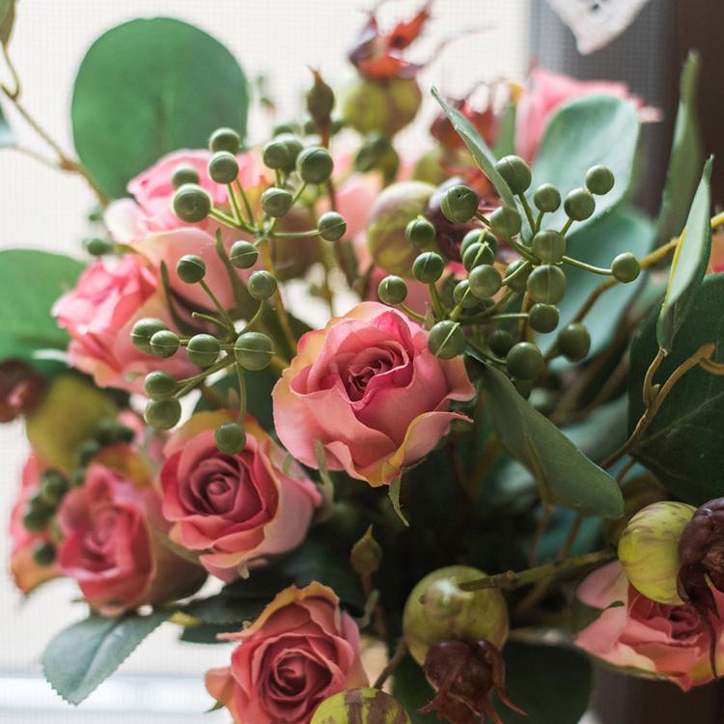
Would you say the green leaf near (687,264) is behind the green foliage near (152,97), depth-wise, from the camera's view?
No.
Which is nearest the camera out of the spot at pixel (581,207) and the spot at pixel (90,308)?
The spot at pixel (581,207).
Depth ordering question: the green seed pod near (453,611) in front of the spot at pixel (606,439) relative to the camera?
Yes.
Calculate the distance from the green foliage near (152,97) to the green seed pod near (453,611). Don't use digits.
Seventeen centimetres.
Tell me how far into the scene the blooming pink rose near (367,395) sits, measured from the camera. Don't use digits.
Thirty-one centimetres.
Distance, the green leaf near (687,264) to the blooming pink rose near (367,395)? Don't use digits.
Seven centimetres.
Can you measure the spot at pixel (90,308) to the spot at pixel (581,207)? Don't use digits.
Thirteen centimetres.
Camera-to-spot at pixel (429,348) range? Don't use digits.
Thirty-one centimetres.
